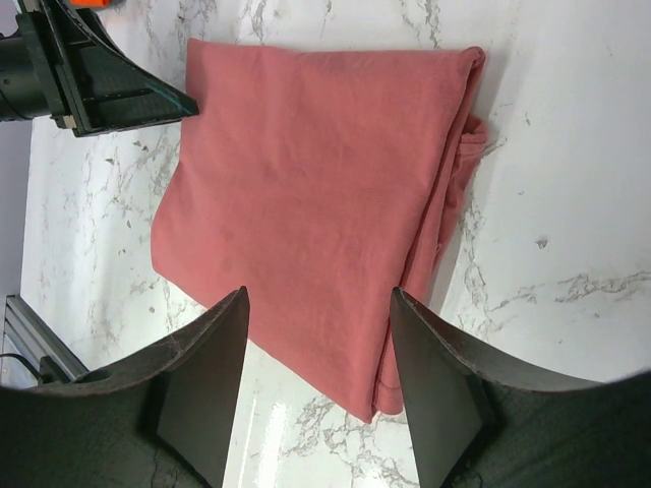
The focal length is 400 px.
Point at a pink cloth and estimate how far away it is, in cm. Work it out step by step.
Location: (315, 192)
Edges: (283, 363), (345, 52)
Apparent span = √((345 - 283)² + (363 - 52)²) = 317 px
Real span ≈ 21.2 cm
Depth = focal length · real span / apparent span = 400 · 21.2 / 317 = 26.8 cm
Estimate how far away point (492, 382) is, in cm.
6.7
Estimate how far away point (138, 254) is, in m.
0.442
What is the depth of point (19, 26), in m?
0.273
